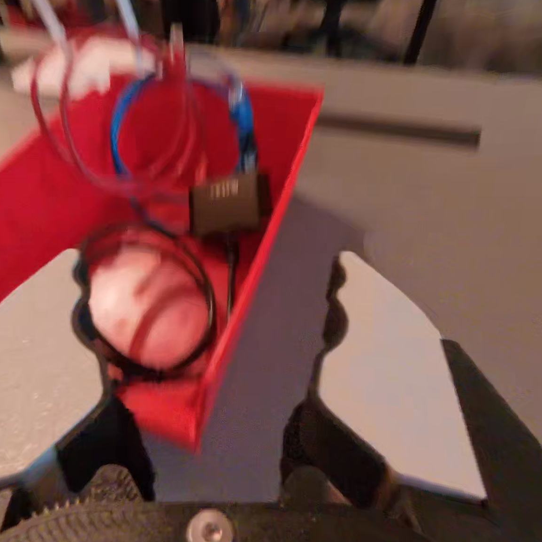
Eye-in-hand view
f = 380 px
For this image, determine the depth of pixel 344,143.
Approximately 46.5 centimeters.
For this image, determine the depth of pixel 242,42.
Approximately 225.6 centimeters.
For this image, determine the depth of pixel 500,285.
Approximately 34.4 centimeters.
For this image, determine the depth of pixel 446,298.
Approximately 33.2 centimeters.
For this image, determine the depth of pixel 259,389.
Approximately 26.9 centimeters.
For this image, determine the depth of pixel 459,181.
Approximately 42.8 centimeters.
